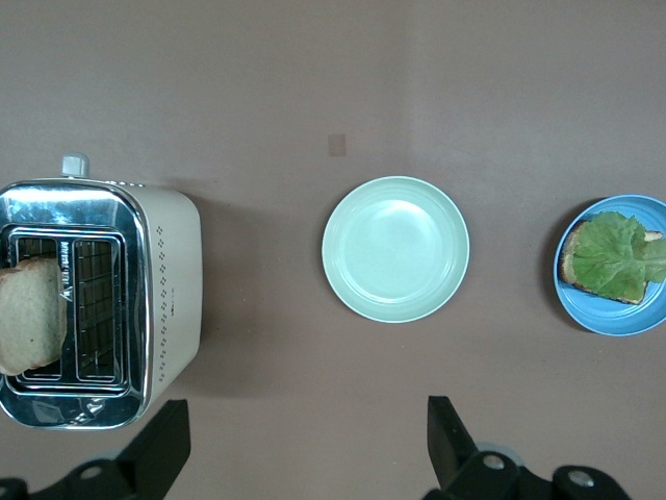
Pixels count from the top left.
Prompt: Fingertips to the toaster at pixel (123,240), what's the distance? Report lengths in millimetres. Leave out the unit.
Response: 298

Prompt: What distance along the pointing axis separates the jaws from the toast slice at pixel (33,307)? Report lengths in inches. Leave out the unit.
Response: 8

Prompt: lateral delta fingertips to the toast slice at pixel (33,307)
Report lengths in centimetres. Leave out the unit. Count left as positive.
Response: 28

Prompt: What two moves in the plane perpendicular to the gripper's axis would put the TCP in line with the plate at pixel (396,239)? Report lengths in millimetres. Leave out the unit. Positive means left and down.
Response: (-93, -49)

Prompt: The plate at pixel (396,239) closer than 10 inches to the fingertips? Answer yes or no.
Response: no

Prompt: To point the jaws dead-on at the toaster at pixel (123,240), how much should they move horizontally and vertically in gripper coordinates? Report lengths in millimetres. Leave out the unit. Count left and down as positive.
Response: (192, -57)

